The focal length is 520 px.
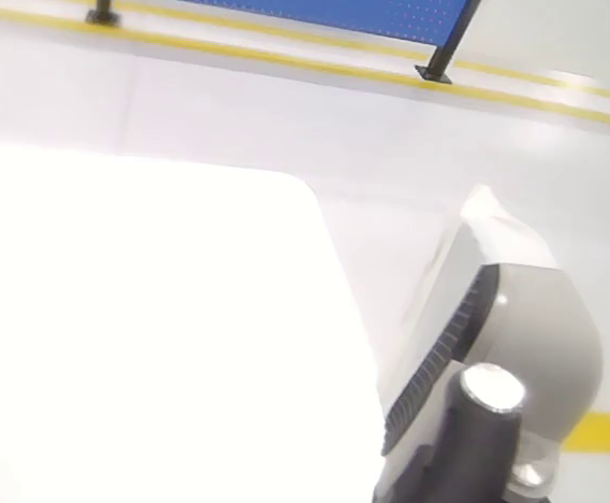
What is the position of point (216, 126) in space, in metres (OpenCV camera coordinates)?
(-0.296, -0.420, 1.692)

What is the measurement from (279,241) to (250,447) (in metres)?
0.17

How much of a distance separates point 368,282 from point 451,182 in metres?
0.64

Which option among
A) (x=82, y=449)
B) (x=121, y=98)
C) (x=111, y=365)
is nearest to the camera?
(x=82, y=449)

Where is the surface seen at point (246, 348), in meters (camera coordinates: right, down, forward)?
(-0.039, 0.063, 0.336)

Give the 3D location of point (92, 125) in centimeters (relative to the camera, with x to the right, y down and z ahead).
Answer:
(-65.9, -39.7, 150.1)

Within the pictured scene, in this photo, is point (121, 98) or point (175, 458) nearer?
point (175, 458)

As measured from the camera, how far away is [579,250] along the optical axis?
191.4cm

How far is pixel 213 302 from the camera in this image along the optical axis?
35.3 centimetres

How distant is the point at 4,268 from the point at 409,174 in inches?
65.87

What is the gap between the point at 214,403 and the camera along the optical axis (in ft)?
0.99

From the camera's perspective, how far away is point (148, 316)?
12.90 inches

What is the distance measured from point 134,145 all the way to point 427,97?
134.2 cm

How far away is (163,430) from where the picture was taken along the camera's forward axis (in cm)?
27.9

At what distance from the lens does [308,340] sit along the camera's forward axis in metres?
0.36

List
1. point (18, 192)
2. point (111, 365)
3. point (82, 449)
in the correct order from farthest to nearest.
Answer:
1. point (18, 192)
2. point (111, 365)
3. point (82, 449)

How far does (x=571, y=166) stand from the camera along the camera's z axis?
2.29 meters

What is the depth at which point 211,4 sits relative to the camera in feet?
6.63

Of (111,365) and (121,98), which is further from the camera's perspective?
(121,98)

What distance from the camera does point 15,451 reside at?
0.24 metres

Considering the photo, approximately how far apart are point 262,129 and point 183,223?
4.692 feet

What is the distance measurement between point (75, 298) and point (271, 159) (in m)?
1.40
